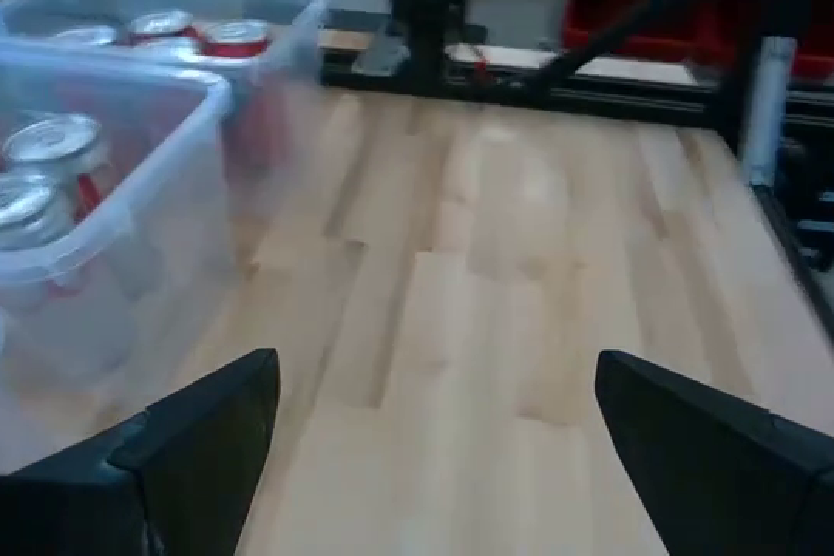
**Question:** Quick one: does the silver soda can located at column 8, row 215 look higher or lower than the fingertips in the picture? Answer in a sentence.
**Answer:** In the picture, the silver soda can located at column 8, row 215 appears higher than the fingertips.

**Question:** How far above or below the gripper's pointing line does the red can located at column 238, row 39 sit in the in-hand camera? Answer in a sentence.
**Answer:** The vertical component of the red can located at column 238, row 39's offset from the gripper axis, in the wrist image, is 0.107 m up.

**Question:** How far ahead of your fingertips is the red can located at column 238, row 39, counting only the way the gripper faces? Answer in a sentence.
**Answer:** The along-axis distance from the fingertips to the red can located at column 238, row 39 works out to 0.383 m.

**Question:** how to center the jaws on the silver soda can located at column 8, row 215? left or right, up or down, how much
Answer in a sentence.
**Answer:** Pointing the fingers straight at the silver soda can located at column 8, row 215 calls for a shift of 0.214 m left and 0.000 m up.

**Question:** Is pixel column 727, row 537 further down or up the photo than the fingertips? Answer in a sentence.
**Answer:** Pixel column 727, row 537 is further down in the photo.

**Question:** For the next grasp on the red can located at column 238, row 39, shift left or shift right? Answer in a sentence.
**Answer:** Horizontally, the red can located at column 238, row 39 is offset from the gripper to the left.

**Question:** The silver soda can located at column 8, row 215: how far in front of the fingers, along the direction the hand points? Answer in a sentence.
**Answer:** Along the tool axis, the silver soda can located at column 8, row 215 sits beyond the tool tip by 0.159 m.

